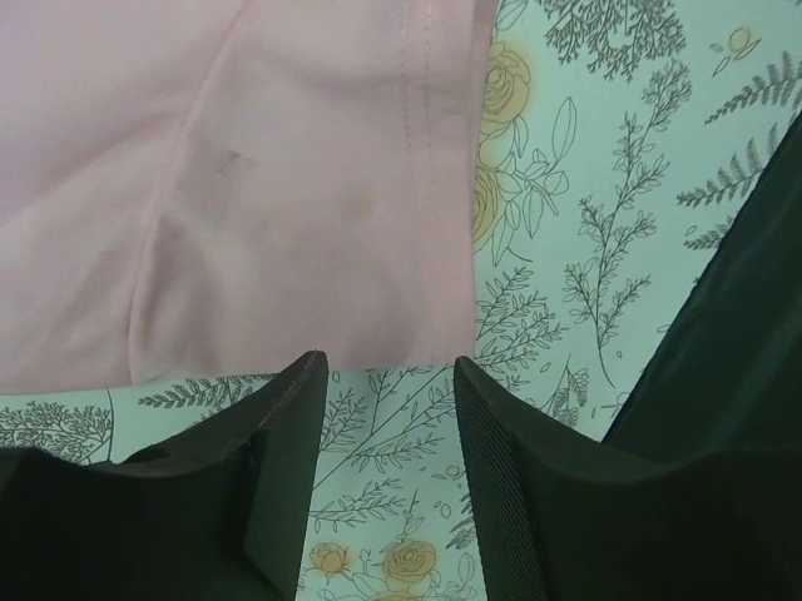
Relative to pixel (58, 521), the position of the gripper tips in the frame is higher.
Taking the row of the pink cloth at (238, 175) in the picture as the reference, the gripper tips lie below it.
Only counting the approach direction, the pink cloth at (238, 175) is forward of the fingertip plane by 5.6 centimeters.
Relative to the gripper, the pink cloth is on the left.
